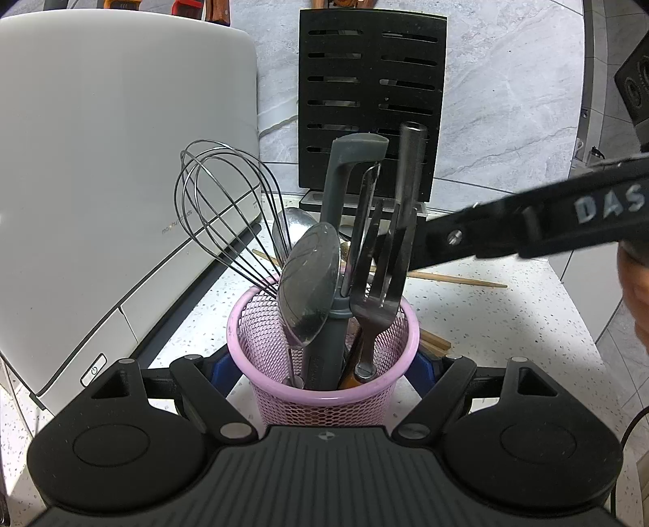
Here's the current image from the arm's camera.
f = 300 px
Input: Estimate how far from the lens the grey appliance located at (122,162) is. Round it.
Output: 14 centimetres.
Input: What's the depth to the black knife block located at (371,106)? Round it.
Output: 27 centimetres.
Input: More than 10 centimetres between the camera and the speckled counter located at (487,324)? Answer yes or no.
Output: Yes.
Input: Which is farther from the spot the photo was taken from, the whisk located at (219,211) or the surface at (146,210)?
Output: The whisk located at (219,211).
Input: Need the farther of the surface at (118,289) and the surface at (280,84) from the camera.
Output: The surface at (280,84).
